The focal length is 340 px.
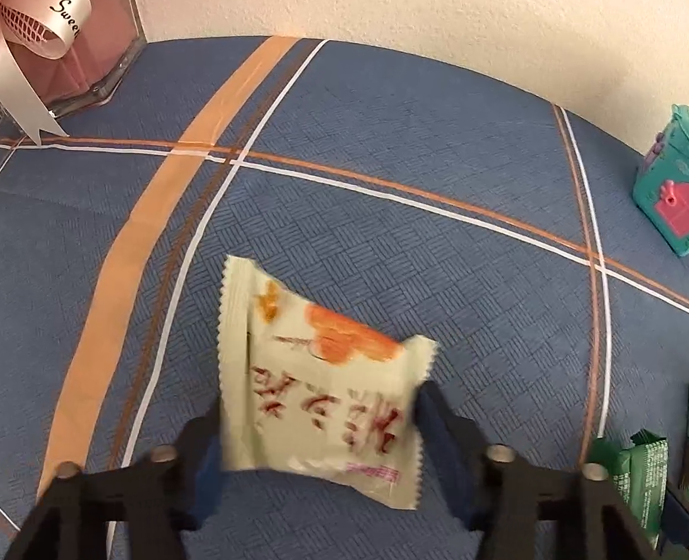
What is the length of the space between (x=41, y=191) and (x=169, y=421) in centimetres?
18.1

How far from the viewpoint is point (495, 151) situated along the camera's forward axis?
0.180 m

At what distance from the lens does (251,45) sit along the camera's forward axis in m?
0.221

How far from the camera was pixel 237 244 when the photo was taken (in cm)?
14.2

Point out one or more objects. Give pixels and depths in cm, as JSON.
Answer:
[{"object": "blue plaid tablecloth", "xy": [384, 228], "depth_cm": 15.0}, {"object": "cream snack packet", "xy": [323, 385], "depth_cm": 10.4}]

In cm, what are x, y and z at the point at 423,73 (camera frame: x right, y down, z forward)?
(5.8, -14.9, 21.1)

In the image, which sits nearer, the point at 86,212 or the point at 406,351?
the point at 406,351

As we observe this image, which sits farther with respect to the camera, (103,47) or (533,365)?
(103,47)

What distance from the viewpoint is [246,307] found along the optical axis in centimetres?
10.8

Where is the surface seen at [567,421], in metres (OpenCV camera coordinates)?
(0.099, 0.060, 0.118)

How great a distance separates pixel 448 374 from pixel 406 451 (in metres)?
0.035

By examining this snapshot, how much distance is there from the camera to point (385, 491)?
102 millimetres

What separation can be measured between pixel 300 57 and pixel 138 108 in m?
0.122

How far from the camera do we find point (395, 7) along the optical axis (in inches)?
7.66

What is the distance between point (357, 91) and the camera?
0.193 m

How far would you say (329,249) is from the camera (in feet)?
0.471

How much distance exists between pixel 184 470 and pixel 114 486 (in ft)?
0.063

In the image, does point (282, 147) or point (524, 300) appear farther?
point (282, 147)
